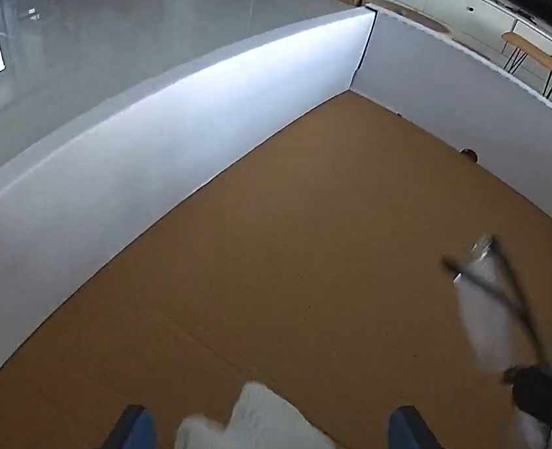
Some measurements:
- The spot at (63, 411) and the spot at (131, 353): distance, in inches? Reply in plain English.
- The actual distance between the spot at (63, 411) and the spot at (131, 353) is close to 2.1 inches.
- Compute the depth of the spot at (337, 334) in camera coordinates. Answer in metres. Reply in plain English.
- The spot at (337, 334) sits 0.241 metres from the camera.
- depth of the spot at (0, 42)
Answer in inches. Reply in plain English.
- Along the camera's viewing axis, the spot at (0, 42) is 67.0 inches out.
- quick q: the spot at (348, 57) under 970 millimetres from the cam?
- yes
